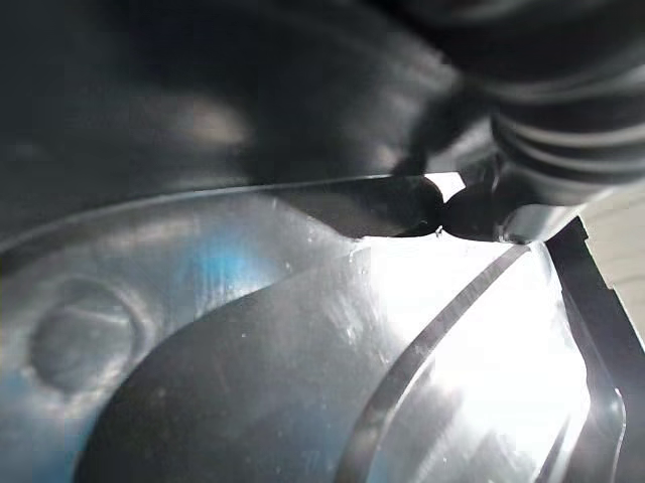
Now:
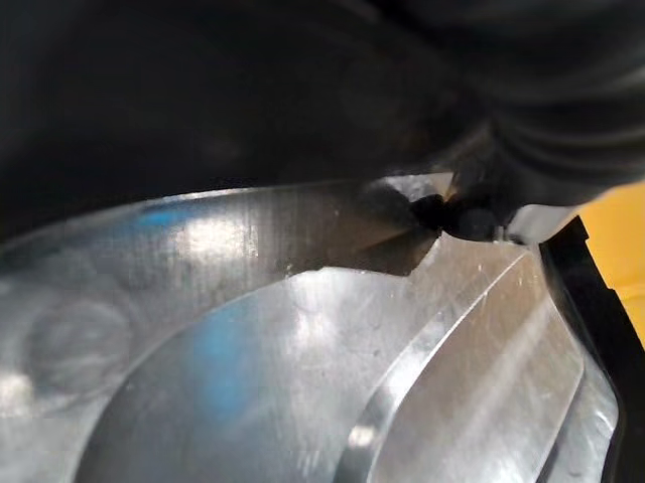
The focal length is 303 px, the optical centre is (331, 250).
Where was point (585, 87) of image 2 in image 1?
on the gripper
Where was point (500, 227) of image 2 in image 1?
on the gripper
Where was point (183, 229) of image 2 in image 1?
moved
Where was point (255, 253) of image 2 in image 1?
moved
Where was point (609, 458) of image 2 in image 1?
out of view
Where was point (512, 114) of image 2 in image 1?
on the gripper
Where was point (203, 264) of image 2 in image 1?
moved
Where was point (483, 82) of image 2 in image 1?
on the gripper
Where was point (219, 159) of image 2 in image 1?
on the gripper
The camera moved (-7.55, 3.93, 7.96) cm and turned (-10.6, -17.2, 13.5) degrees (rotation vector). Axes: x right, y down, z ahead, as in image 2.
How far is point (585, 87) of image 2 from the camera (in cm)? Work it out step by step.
Match in image 1: it moves with the camera, so can't triangulate
Depth by eye ≈ 4.4 cm
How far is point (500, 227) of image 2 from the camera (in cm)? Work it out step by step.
Match in image 1: it moves with the camera, so can't triangulate
Depth by eye ≈ 8.1 cm
